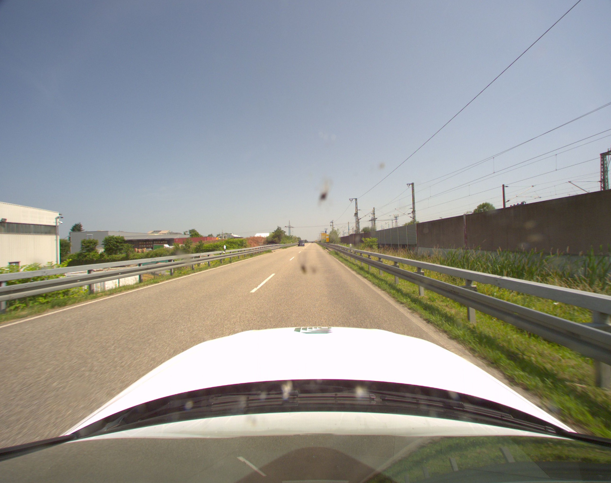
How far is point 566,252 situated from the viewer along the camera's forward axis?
8941mm

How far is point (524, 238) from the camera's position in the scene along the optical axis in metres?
10.7

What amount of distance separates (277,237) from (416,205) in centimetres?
3157

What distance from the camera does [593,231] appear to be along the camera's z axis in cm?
805

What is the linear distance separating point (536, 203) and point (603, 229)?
264 cm

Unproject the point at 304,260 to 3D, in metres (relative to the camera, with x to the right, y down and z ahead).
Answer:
(-0.41, 1.65, 18.99)

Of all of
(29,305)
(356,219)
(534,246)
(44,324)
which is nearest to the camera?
(44,324)

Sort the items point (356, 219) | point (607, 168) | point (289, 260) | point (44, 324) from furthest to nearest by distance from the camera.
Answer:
point (356, 219)
point (607, 168)
point (289, 260)
point (44, 324)

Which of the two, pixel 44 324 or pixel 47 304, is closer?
pixel 44 324

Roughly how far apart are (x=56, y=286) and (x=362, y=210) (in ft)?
157

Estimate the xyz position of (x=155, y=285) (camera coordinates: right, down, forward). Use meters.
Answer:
(-5.56, 1.61, 8.25)

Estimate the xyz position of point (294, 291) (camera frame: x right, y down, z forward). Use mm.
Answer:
(-472, 1572, 7158)

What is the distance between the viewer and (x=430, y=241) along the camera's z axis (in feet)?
63.4

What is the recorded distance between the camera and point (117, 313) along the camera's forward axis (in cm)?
495

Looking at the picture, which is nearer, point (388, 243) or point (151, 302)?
point (151, 302)

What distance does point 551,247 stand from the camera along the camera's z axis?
9503mm

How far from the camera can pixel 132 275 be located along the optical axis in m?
8.28

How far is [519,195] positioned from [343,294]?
36073mm

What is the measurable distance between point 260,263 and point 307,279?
7.83 m

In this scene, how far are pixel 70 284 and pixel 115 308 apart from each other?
215 centimetres

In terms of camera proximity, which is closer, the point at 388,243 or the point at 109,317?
the point at 109,317

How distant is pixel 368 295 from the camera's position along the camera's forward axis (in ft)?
21.2

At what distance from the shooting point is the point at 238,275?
10461 millimetres
